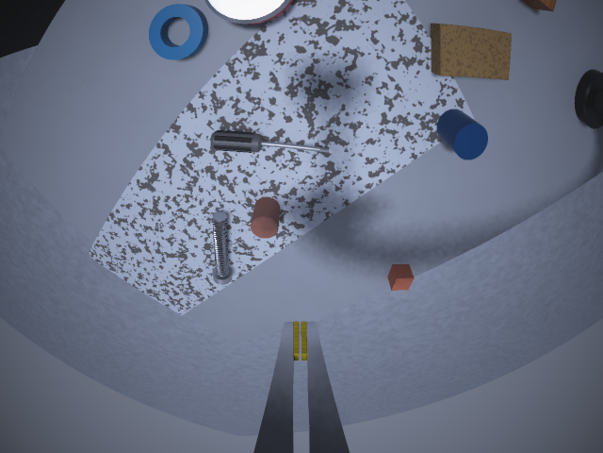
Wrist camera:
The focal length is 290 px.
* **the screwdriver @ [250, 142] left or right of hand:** Left.
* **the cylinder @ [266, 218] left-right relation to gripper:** Left.
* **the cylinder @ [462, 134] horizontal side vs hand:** Right.
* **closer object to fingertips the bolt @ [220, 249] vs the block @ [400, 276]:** The bolt.
